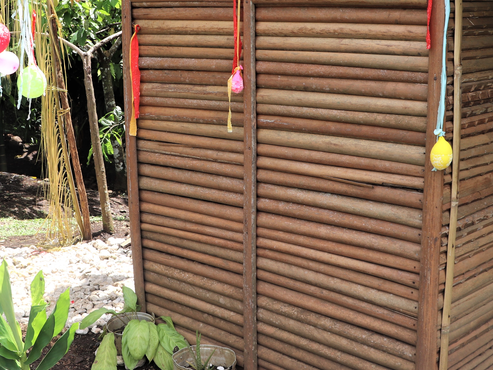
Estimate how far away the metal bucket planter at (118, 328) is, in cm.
412.5
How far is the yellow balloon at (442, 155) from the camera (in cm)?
281.6
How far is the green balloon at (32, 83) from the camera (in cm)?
410.2
